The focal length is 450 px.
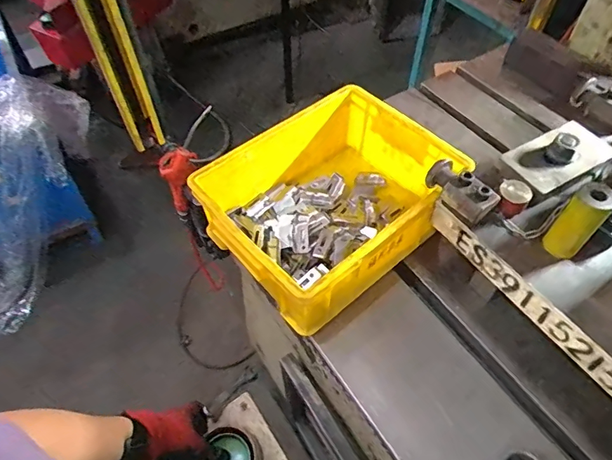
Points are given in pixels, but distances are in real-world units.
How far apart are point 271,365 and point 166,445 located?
852mm

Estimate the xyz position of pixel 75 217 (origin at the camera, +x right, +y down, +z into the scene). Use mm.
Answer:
(-881, -47, 1706)

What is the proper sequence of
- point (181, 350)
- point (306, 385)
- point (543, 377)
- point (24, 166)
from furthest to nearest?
point (181, 350)
point (24, 166)
point (306, 385)
point (543, 377)

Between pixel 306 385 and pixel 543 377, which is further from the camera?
pixel 306 385

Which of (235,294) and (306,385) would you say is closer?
(306,385)

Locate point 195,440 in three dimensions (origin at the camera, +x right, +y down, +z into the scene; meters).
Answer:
(-0.152, 0.288, 0.612)

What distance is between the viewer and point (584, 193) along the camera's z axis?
48.3 centimetres

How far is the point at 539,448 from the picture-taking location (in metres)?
0.55

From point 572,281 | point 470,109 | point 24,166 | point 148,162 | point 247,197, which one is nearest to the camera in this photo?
point 572,281

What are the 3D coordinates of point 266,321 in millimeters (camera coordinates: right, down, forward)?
(-112, 256, 1258)

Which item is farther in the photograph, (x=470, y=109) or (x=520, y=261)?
(x=470, y=109)

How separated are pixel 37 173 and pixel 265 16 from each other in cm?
174.8

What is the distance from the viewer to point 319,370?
0.67 m

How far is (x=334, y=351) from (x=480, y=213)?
265 millimetres

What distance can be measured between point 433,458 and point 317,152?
1.668 feet

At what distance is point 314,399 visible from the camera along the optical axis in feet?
2.70

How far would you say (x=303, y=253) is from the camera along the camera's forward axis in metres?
0.63

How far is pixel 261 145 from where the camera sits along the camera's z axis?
27.07 inches

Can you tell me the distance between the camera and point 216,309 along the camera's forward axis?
1718 mm

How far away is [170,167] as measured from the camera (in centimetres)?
75.8

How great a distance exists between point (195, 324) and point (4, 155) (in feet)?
2.84

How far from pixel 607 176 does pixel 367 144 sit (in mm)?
369

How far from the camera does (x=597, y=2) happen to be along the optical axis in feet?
2.85
